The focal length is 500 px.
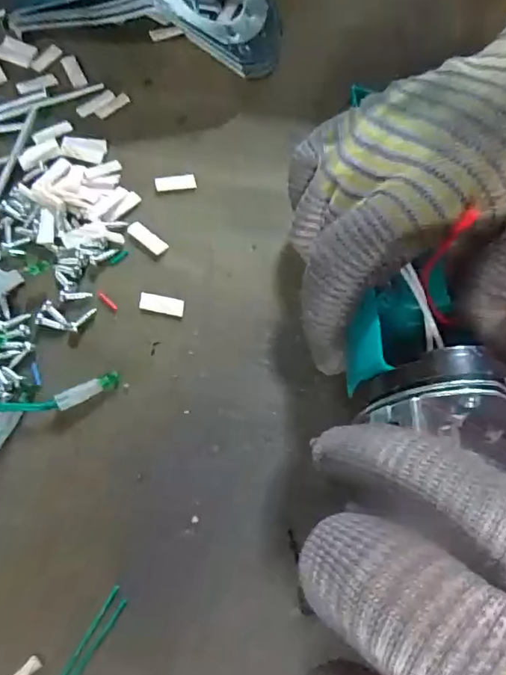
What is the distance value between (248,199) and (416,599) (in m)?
0.199

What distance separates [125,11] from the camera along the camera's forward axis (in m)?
0.243

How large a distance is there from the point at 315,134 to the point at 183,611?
191 mm

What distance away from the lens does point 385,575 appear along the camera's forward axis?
8.2 centimetres

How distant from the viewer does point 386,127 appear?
165 millimetres

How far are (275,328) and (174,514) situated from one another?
0.087m

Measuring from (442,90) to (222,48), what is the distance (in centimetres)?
13.4

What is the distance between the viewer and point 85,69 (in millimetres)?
272

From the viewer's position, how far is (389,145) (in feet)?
0.533

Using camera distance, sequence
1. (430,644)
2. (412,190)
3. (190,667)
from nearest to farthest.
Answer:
(430,644), (412,190), (190,667)

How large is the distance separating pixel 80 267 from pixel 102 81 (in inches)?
4.30

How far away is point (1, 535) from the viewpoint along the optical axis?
197mm

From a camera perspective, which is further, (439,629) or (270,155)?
(270,155)

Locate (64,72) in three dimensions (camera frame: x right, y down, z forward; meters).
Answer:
(-0.100, -0.142, 0.272)

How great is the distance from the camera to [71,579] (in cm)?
19.1

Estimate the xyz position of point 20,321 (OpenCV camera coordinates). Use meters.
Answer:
(-0.101, -0.007, 0.223)

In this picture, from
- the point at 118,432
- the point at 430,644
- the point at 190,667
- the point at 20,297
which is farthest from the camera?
the point at 20,297

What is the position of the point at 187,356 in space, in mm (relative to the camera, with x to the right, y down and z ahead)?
(-28, 8, 219)

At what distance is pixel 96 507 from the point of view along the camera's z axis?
0.200m

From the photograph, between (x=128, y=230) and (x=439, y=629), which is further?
(x=128, y=230)

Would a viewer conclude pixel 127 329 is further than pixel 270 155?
No

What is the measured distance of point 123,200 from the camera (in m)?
0.243

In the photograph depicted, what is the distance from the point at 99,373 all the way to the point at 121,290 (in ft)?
0.129
